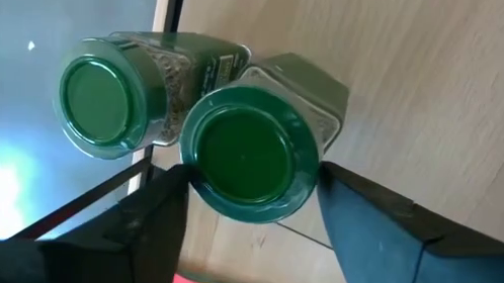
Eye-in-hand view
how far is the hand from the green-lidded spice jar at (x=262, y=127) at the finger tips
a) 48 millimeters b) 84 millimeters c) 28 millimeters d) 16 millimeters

c) 28 millimeters

